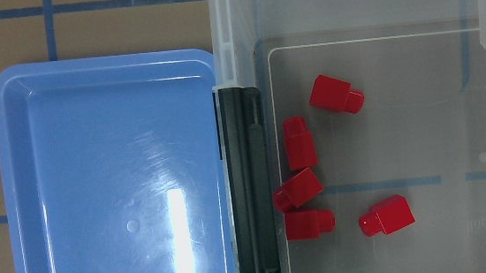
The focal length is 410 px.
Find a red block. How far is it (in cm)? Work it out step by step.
Pixel: (389, 215)
Endpoints: (361, 229), (409, 206)
Apparent size = √((409 - 361)² + (229 - 206)²) = 53 px
Actual size ≈ 5.9 cm
Depth = focal length · actual size / apparent size = 410 · 5.9 / 53 = 45.6 cm
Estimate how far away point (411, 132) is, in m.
0.490
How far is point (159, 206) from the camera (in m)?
0.495
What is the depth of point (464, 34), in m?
0.480
